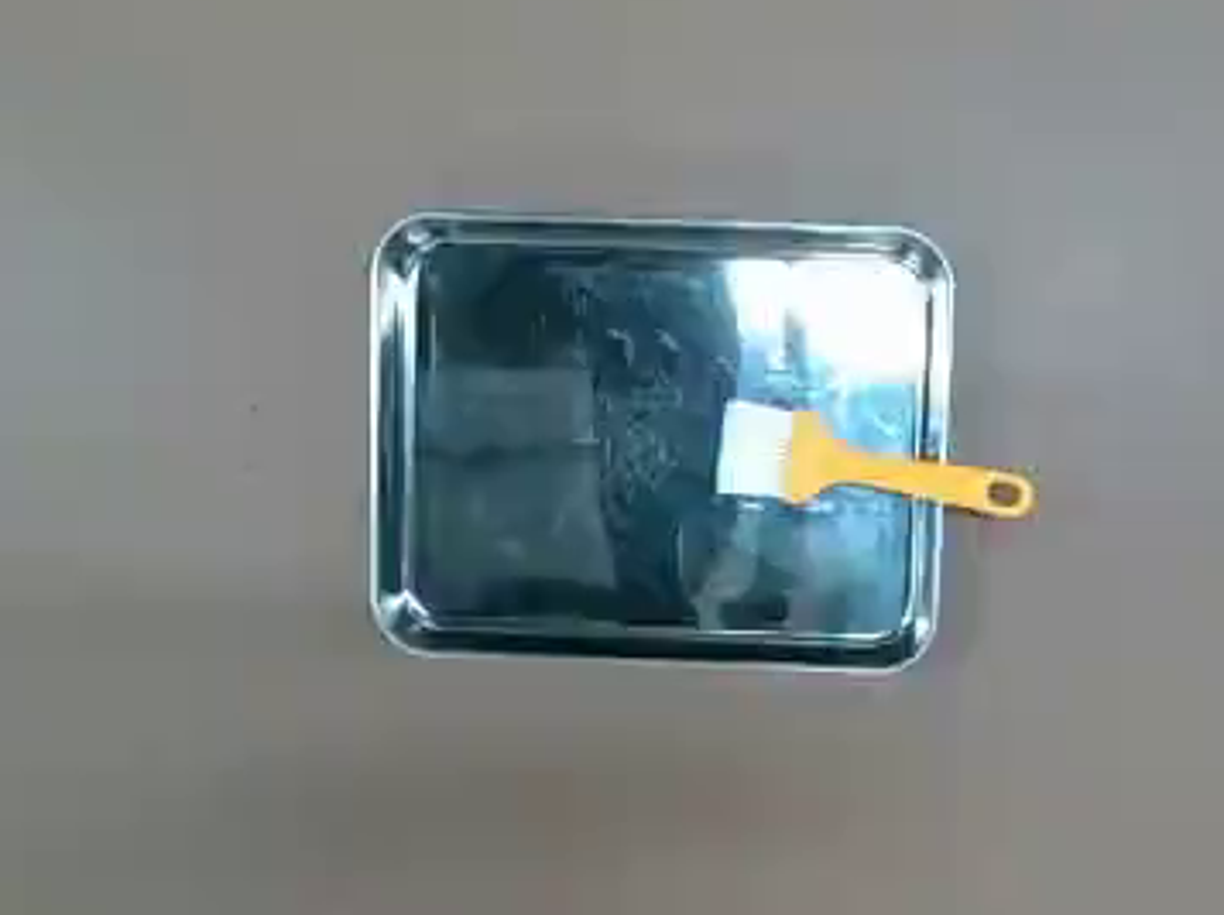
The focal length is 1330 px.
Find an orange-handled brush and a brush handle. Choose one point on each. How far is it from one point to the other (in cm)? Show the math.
Orange-handled brush: at (780, 454), depth ≈ 62.3 cm
Brush handle: at (992, 495), depth ≈ 62.1 cm
Gap in the image plane ≈ 10.1 cm
Depth gap = 62.3 − 62.1 = 0.2 cm
Distance = √(gap in the image plane² + depth gap²) = √(10.1² + 0.2²) = 10.1 cm
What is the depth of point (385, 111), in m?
0.612
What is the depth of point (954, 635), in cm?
63.6
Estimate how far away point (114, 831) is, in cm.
65.4
